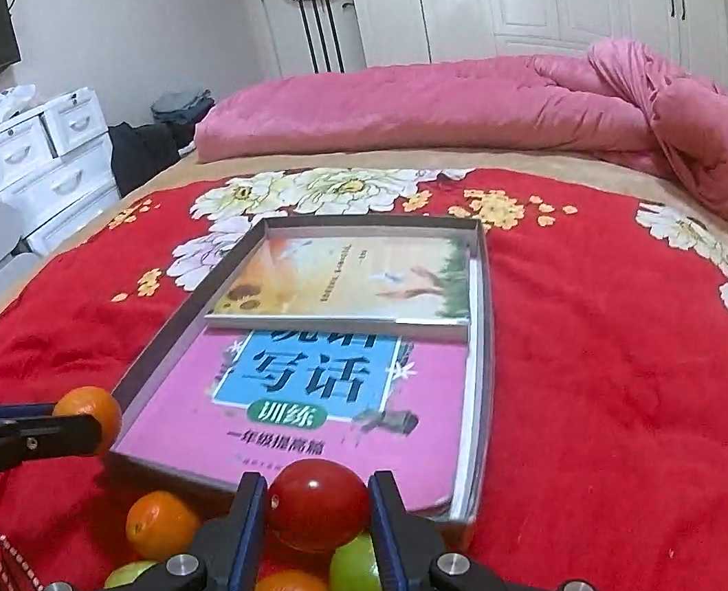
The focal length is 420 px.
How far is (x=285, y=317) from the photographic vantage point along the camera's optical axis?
312 millimetres

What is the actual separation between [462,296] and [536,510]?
0.174 metres

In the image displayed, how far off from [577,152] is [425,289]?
55.8 cm

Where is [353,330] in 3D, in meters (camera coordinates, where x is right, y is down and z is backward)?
(-0.007, 0.025, -0.303)

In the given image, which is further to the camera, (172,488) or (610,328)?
(610,328)

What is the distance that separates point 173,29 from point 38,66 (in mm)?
1073

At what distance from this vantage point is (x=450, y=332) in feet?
0.947

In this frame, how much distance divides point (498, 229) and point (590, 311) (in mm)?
145

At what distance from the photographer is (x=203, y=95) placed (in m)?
2.093

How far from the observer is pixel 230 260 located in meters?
0.382

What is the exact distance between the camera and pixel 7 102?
3.105 ft

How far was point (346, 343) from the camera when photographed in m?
0.297

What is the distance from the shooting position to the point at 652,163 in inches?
24.04

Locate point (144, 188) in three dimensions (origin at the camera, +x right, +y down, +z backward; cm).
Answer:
(-45.2, -24.6, -79.4)

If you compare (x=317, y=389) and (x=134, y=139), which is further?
(x=134, y=139)

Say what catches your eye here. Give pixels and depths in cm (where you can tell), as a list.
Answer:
- red tomato (317, 505): 9.6 cm
- tray (482, 375)

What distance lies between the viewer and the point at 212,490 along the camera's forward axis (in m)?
0.176

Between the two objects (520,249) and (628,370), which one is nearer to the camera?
(628,370)
